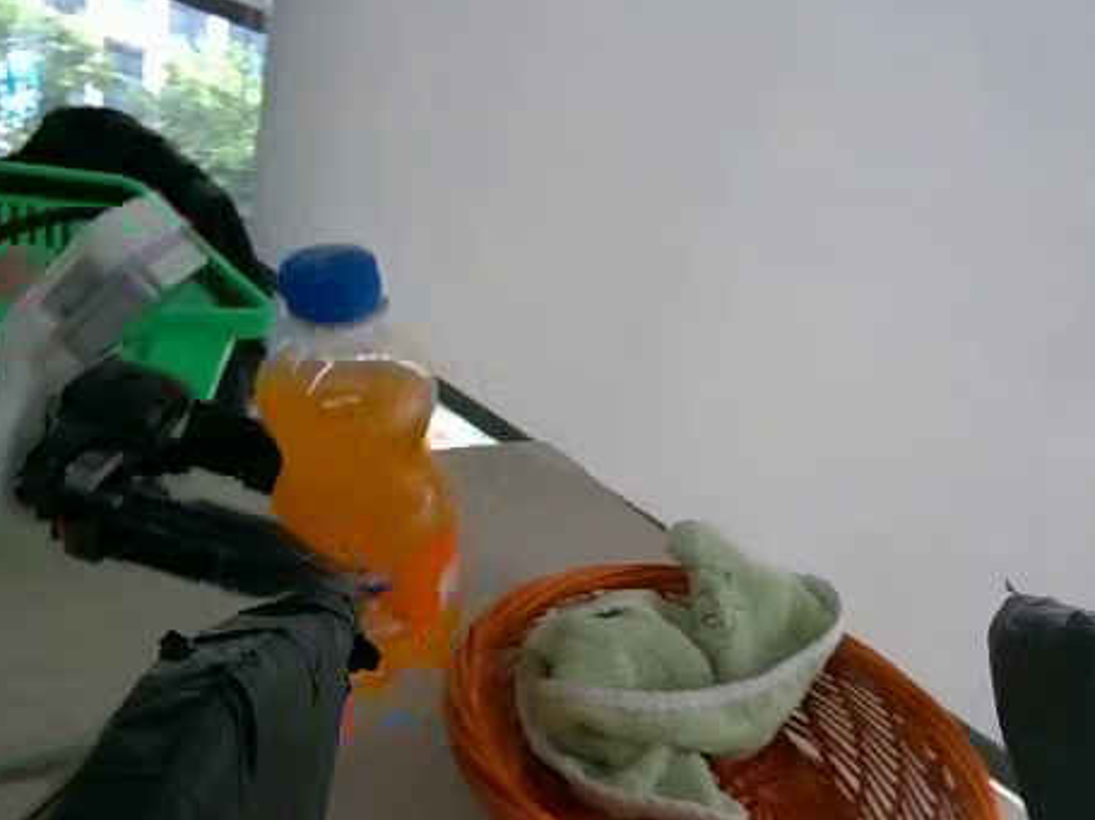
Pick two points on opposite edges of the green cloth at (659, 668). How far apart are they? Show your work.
Physical size ≈ 12.9 cm
Edges: (553, 613), (775, 728)
Size in the image = √((775 - 553)² + (728 - 613)²) = 250 px
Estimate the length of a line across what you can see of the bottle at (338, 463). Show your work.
Physical size ≈ 4.8 cm
Edges: (279, 473), (429, 450)
Size in the image = √((429 - 279)² + (473 - 450)²) = 152 px
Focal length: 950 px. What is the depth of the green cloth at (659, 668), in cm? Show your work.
Distance from the camera = focal length × physical size / size in the image = 950 × 12.9 / 250 = 49.0 cm
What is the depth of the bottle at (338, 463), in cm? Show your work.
Distance from the camera = focal length × physical size / size in the image = 950 × 4.8 / 152 = 30.0 cm
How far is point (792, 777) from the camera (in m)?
0.51
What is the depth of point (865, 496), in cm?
77.5
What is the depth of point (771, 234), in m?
0.78
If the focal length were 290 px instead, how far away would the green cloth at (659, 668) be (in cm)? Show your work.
Distance from the camera = focal length × physical size / size in the image = 290 × 12.9 / 250 = 15.0 cm
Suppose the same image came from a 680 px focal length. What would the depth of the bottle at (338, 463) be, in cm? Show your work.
Distance from the camera = focal length × physical size / size in the image = 680 × 4.8 / 152 = 21.5 cm
